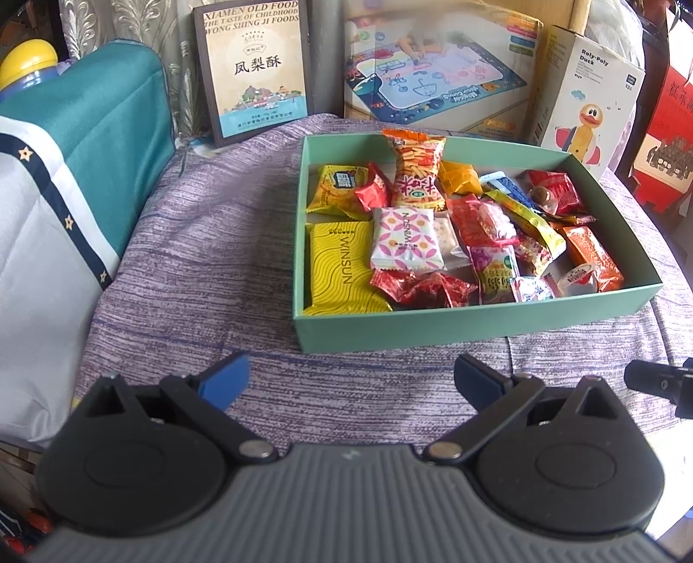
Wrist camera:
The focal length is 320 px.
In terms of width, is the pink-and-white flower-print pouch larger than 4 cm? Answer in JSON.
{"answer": true}

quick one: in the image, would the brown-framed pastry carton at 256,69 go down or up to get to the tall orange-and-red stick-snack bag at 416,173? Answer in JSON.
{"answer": "down"}

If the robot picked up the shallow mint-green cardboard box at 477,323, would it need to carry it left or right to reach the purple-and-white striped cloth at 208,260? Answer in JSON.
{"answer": "left"}

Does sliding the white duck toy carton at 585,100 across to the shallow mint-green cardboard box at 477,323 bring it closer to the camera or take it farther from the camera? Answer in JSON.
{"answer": "closer"}

